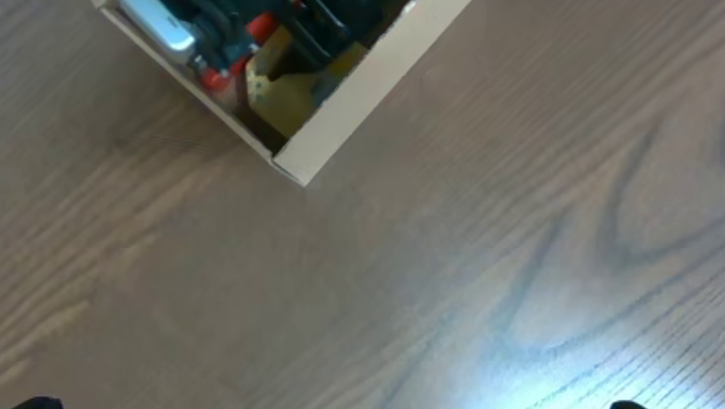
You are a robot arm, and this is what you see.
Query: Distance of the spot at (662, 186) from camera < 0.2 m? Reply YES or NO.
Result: NO
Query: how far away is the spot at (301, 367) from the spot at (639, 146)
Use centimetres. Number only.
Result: 26.4
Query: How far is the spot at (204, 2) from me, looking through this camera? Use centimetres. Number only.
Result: 24.5
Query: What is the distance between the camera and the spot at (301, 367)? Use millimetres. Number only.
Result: 384
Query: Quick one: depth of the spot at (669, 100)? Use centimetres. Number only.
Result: 38.2
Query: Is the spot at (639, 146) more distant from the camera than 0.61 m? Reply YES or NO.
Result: NO
